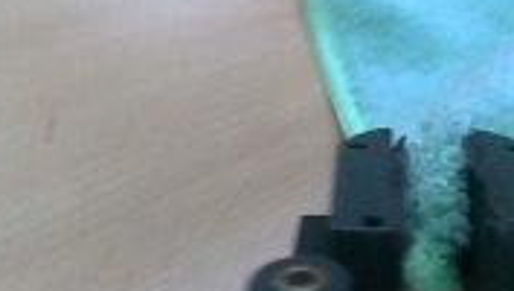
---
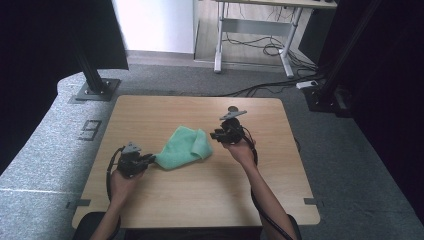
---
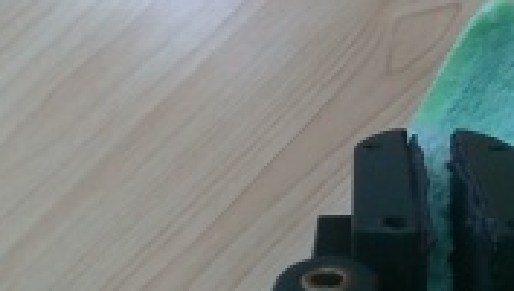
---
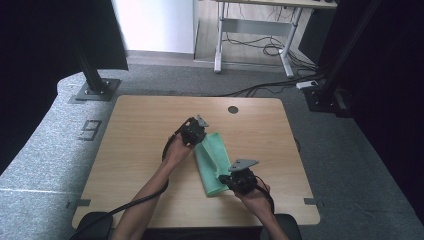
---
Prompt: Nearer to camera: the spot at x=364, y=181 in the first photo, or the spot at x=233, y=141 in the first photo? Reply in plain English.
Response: The spot at x=364, y=181 in the first photo is closest.

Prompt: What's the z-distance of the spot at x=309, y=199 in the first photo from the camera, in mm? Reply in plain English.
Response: It's 159 millimeters away.

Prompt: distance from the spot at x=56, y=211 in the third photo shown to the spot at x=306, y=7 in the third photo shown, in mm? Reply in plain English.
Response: Close to 99 millimeters.

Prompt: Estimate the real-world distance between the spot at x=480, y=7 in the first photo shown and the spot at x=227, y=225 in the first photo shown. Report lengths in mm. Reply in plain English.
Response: About 103 millimeters.

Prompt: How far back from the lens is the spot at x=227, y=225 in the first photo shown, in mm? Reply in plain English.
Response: It's 156 millimeters away.

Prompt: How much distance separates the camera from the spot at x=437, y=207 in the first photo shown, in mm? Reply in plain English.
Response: It's 102 millimeters away.

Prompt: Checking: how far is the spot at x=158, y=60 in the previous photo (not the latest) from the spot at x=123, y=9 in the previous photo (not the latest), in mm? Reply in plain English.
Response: roughly 28 millimeters

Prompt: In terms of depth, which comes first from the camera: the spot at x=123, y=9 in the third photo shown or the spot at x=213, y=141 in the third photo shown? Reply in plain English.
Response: It looks like the spot at x=213, y=141 in the third photo shown is nearer.

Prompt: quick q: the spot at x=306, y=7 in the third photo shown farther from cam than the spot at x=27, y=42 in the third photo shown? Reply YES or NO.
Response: NO

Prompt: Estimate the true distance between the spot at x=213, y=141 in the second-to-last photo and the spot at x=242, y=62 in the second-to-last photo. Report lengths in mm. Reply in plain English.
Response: Estimated: 28 millimeters.

